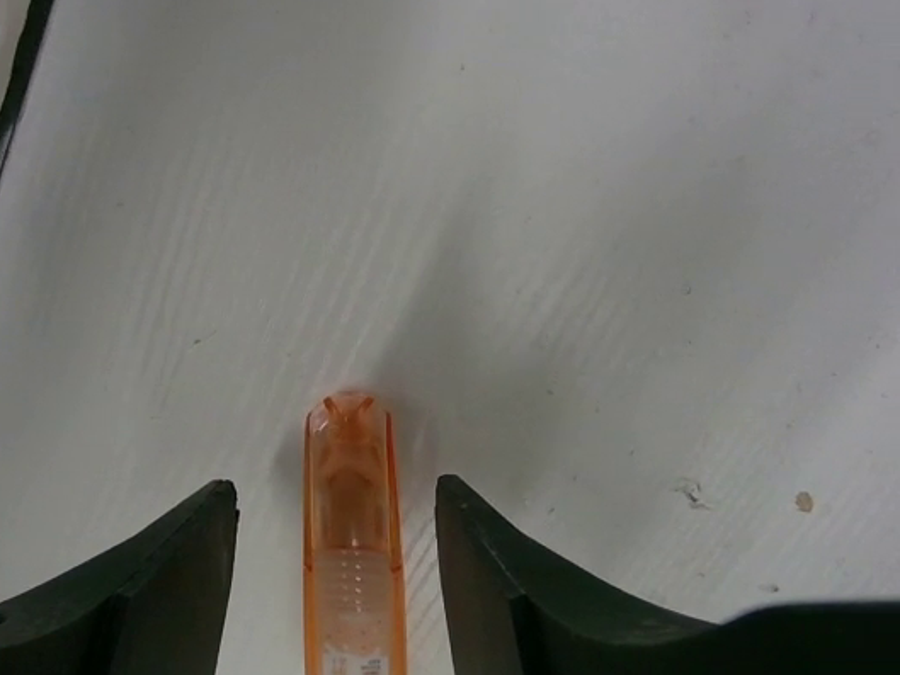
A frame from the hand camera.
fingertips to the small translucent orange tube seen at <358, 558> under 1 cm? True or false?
False
